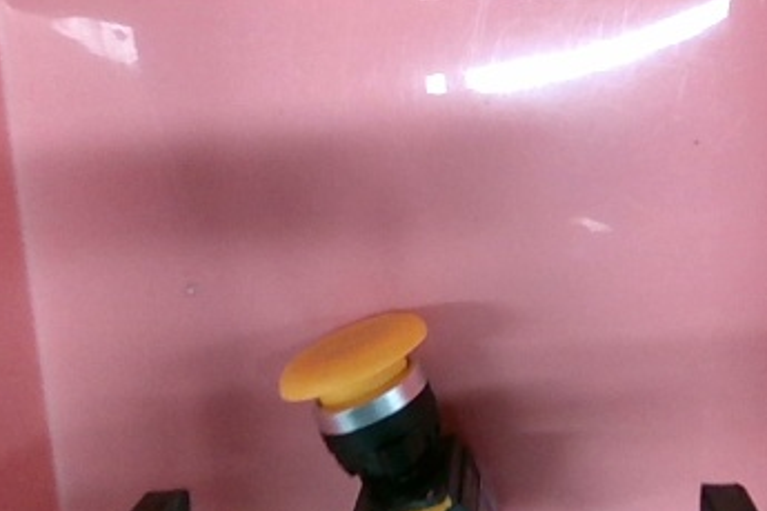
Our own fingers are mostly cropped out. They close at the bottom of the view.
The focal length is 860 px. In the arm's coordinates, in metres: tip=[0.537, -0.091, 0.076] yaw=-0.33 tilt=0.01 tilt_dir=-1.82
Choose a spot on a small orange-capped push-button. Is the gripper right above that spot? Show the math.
Small orange-capped push-button: at (356, 363)
Spot straight below the gripper: (461, 369)
Gap right in the picture: about -0.023 m
Gap up in the picture: about 0.014 m
Picture right, in the arm's axes = (cos(yaw), sin(yaw)) = (cos(-0.33), sin(-0.33)) = (0.946, -0.324)
Picture up, in the arm's axes = (-sin(yaw), cos(yaw)) = (0.324, 0.946)
Move = gap right * picture right + gap up * picture up = -0.023 * (0.946, -0.324) + 0.014 * (0.324, 0.946) = (-0.017, 0.021) m
Target = tip + move = (0.537, -0.091) + (-0.017, 0.021) = (0.520, -0.070) m
Distance to move = sqrt((-0.017)^2 + 0.021^2) = 0.027 m
Lined up (within 0.02 m)? 0.027 >= 0.02, so no
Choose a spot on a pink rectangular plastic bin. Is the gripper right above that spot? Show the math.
Pink rectangular plastic bin: at (703, 81)
Spot straight below the gripper: (461, 369)
Gap right in the picture: about 0.066 m
Gap up in the picture: about 0.079 m
Picture right, in the arm's axes = (cos(yaw), sin(yaw)) = (cos(-0.33), sin(-0.33)) = (0.946, -0.324)
Picture up, in the arm's axes = (-sin(yaw), cos(yaw)) = (0.324, 0.946)
Move = gap right * picture right + gap up * picture up = 0.066 * (0.946, -0.324) + 0.079 * (0.324, 0.946) = (0.088, 0.053) m
Target = tip + move = (0.537, -0.091) + (0.088, 0.053) = (0.625, -0.038) m
Distance to move = sqrt(0.088^2 + 0.053^2) = 0.103 m
Lined up (within 0.02 m)? 0.103 >= 0.02, so no
